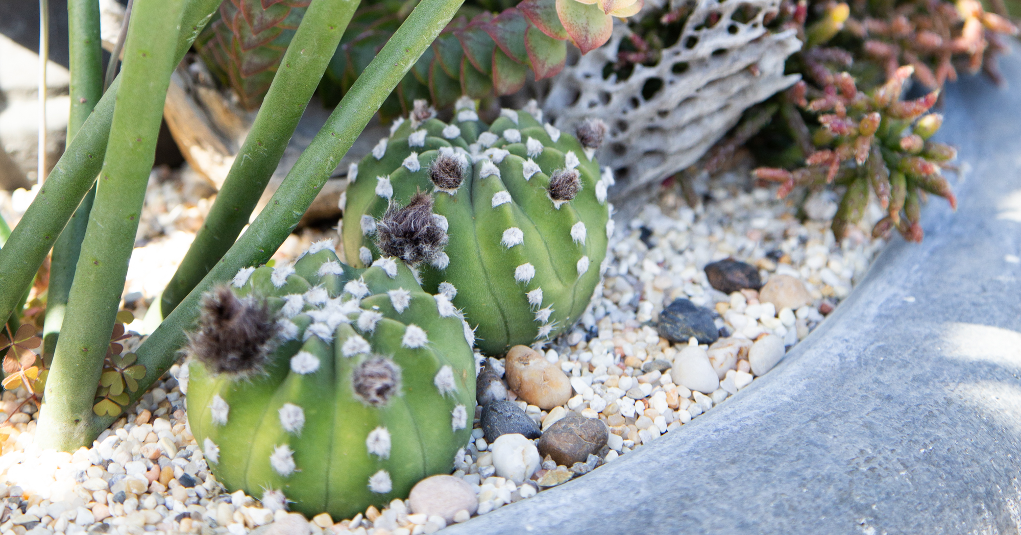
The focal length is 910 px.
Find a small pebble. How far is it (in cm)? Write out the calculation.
Location: (443, 497)
Edges: (408, 495), (477, 499)
Size in the image = √((477 - 408)² + (499 - 495)²) = 69 px
Actual size ≈ 1.5 cm
Distance from the camera = focal length × actual size / size in the image = 910 × 1.5 / 69 = 19.8 cm
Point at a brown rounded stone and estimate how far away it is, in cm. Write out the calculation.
Location: (536, 378)
Edges: (507, 354), (565, 402)
Size in the image = √((565 - 507)² + (402 - 354)²) = 75 px
Actual size ≈ 2.1 cm
Distance from the camera = focal length × actual size / size in the image = 910 × 2.1 / 75 = 25.5 cm
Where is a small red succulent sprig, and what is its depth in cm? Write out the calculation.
Location: (871, 153)
Edges: (787, 96), (954, 202)
Size in the image = √((954 - 787)² + (202 - 96)²) = 198 px
Actual size ≈ 6.8 cm
Distance from the camera = focal length × actual size / size in the image = 910 × 6.8 / 198 = 31.3 cm
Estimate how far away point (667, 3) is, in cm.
32.1
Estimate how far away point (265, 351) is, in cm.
19.1
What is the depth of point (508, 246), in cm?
23.0
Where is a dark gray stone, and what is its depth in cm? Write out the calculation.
Location: (573, 439)
Edges: (539, 449), (608, 430)
Size in the image = √((608 - 539)² + (449 - 430)²) = 72 px
Actual size ≈ 1.8 cm
Distance from the camera = focal length × actual size / size in the image = 910 × 1.8 / 72 = 22.8 cm
